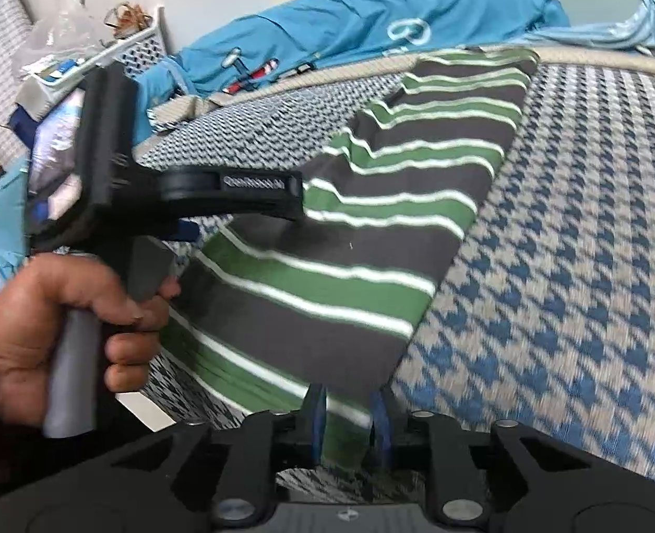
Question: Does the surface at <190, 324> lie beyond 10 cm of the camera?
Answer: yes

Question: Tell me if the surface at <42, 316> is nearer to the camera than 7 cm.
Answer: no

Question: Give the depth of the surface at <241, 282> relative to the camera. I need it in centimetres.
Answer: 27.1 cm

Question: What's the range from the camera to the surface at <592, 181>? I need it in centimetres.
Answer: 24.0 cm

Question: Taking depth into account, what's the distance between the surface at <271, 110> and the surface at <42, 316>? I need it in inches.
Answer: 21.4 in

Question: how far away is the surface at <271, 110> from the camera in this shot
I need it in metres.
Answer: 0.613 m

